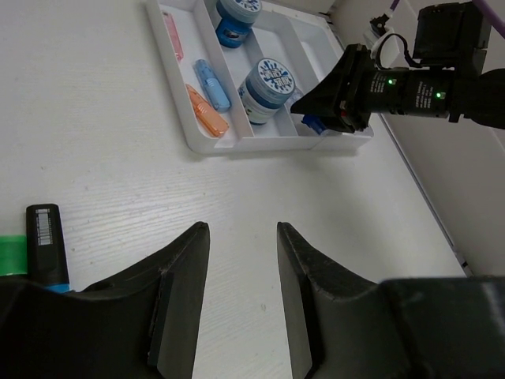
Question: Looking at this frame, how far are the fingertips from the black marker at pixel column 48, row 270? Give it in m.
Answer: Estimated at 0.194 m.

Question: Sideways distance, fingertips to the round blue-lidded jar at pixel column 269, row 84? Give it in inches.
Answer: For the round blue-lidded jar at pixel column 269, row 84: 1.0 in to the right.

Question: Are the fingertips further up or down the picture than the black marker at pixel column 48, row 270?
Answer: The fingertips are further up in the picture.

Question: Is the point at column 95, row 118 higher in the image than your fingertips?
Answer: Yes.

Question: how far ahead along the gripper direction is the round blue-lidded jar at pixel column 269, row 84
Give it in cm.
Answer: Approximately 28.3 cm.

